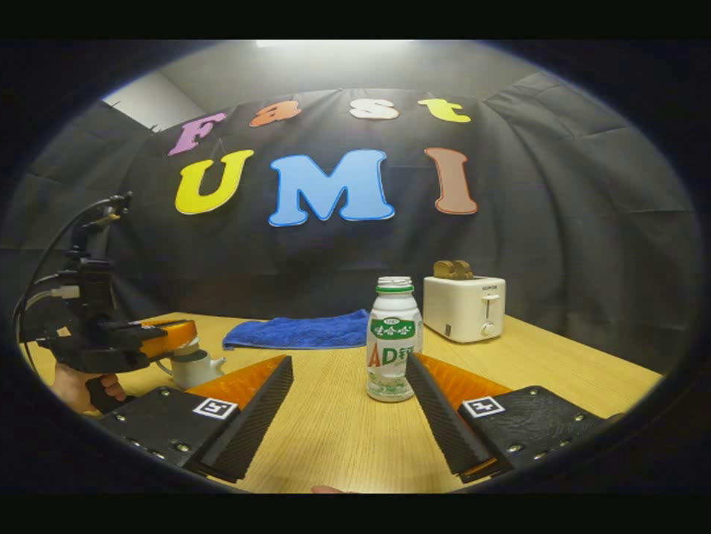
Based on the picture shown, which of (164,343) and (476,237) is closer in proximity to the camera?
(164,343)

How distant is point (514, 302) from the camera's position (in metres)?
0.61

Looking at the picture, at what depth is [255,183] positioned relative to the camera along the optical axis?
0.60 m

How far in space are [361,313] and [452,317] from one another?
25.6 cm

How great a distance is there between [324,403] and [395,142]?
30.56 inches

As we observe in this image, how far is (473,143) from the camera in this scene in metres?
0.61

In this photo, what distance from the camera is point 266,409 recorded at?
79mm

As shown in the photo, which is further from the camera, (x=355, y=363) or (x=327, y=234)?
(x=327, y=234)

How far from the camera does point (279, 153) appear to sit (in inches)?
23.75

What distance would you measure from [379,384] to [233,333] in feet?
1.16

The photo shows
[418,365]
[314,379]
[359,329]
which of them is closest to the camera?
[418,365]

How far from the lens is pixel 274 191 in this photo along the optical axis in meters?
0.60

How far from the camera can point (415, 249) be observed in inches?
24.18

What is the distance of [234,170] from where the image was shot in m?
0.60

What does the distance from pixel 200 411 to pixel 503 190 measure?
90.4 cm

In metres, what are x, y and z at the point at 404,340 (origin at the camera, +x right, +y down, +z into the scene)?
(0.052, 0.085, 0.216)

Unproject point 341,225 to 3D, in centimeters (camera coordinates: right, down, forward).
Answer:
(-3.6, -12.8, 60.4)

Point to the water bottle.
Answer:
(393, 341)
